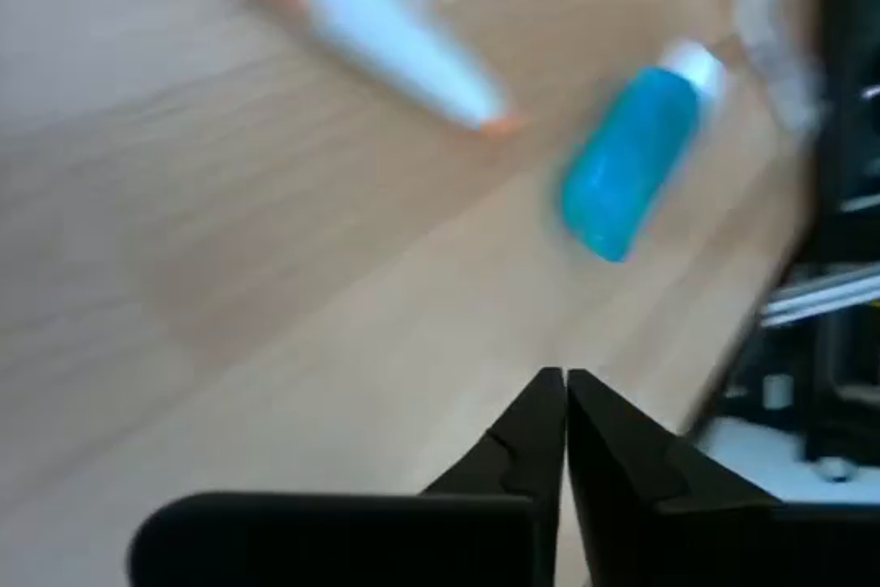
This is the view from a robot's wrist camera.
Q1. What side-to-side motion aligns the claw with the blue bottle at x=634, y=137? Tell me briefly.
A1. Should be 3.5 cm to the right.

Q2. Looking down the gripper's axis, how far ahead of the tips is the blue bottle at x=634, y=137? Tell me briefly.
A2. It's 10.5 cm.

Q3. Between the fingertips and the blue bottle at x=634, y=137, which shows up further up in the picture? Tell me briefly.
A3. In the picture, the blue bottle at x=634, y=137 appears further up.

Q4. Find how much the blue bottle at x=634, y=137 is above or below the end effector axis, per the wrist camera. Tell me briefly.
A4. Nudge it 4.5 cm up.

